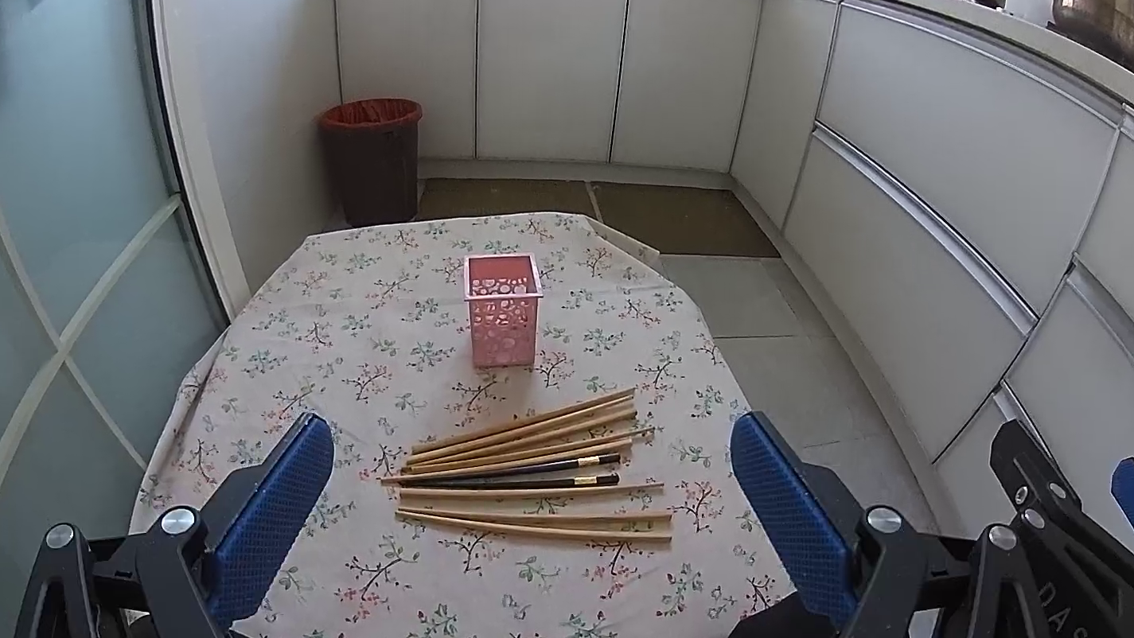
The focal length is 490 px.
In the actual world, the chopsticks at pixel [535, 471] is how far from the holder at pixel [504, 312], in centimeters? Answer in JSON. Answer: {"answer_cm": 16.0}
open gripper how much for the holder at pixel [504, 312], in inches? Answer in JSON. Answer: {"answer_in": 2.7}
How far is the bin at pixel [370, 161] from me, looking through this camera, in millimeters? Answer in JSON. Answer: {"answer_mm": 1116}
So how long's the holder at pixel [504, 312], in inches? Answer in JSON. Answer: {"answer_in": 4.9}
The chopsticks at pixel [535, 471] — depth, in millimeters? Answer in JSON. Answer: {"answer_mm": 427}
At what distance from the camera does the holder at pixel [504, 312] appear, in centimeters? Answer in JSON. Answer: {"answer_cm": 48.9}
